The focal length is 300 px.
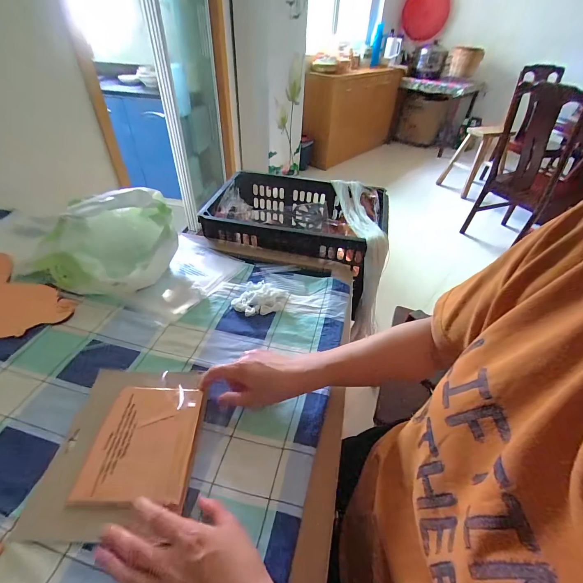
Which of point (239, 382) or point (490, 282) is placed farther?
point (239, 382)

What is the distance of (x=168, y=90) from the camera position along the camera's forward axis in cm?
182.2

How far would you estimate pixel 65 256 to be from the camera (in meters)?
0.504

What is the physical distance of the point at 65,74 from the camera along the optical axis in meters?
1.038

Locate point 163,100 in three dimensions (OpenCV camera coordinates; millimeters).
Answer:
(-803, -1196, 1906)

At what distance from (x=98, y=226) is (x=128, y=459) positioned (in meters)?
0.448

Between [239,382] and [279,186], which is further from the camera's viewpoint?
[279,186]

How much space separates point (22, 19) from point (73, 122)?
1.057ft

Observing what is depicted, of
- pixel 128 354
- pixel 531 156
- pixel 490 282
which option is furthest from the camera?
pixel 531 156

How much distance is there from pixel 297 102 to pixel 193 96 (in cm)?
102.7

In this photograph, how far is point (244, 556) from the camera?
0.269 meters

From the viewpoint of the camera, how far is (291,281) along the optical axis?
620mm

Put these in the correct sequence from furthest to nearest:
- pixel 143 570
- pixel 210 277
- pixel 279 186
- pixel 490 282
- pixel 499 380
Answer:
pixel 279 186, pixel 210 277, pixel 490 282, pixel 143 570, pixel 499 380

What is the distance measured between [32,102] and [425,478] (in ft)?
5.050

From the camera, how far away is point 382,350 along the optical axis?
1.316 feet

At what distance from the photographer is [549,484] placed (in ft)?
0.603

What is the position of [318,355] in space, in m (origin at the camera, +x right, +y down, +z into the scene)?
(0.036, 0.087, 0.419)

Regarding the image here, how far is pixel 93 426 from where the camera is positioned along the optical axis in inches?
15.11

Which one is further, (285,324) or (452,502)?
(285,324)

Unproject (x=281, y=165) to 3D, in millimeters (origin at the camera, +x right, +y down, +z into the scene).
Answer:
(-89, -1061, 2575)

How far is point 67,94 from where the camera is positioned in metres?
1.085

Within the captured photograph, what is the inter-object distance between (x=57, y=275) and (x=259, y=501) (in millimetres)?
510

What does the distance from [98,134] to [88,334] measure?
3.742ft
